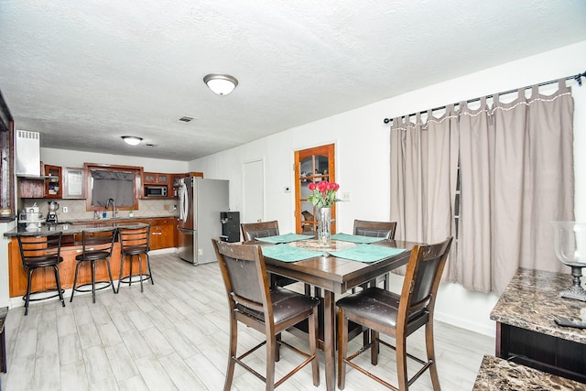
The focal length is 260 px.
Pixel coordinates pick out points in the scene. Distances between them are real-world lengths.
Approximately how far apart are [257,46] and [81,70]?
63.8 inches

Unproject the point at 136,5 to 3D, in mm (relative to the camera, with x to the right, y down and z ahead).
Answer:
(-926, -1124, 1549)

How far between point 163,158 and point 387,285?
21.5 ft

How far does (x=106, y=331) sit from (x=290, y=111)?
3.18 m

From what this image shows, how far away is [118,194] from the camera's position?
6012 mm

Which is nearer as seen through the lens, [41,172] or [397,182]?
[397,182]

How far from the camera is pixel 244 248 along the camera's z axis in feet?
4.58

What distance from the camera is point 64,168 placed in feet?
17.5

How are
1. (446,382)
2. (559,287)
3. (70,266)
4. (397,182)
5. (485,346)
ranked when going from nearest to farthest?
(559,287) → (446,382) → (485,346) → (397,182) → (70,266)

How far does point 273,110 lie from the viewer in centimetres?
343

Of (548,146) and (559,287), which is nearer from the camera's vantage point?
(559,287)

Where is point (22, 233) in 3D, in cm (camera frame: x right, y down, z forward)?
(-317, 44, 305)

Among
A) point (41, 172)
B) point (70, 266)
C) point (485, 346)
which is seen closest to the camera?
point (485, 346)

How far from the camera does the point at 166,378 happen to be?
6.12ft

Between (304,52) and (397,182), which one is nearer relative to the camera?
(304,52)

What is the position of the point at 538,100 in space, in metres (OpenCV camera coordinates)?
(1.95, -0.76, 2.07)

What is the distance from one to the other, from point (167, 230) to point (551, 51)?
692cm

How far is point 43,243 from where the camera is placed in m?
3.09

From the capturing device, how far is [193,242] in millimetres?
5121

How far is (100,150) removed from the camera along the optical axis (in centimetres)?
575

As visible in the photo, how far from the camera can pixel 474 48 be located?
6.79 feet

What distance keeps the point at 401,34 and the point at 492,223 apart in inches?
70.2

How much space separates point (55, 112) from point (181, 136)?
1.71 m
